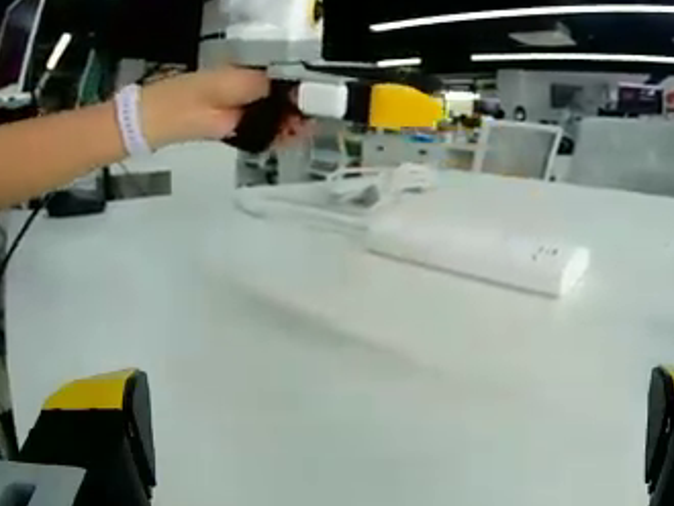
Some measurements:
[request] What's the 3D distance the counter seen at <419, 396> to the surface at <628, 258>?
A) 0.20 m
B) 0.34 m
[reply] B) 0.34 m
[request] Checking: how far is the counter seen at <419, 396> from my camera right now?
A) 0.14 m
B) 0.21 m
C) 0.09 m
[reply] B) 0.21 m
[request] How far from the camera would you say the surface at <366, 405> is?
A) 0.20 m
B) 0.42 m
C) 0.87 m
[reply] A) 0.20 m
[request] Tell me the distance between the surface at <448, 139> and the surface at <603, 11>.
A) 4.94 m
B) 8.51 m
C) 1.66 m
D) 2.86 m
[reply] D) 2.86 m
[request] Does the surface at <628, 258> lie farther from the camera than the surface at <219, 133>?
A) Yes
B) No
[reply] A) Yes
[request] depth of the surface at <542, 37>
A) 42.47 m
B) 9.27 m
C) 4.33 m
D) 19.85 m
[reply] C) 4.33 m
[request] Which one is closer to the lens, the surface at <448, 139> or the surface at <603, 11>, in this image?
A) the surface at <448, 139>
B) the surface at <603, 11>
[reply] A) the surface at <448, 139>
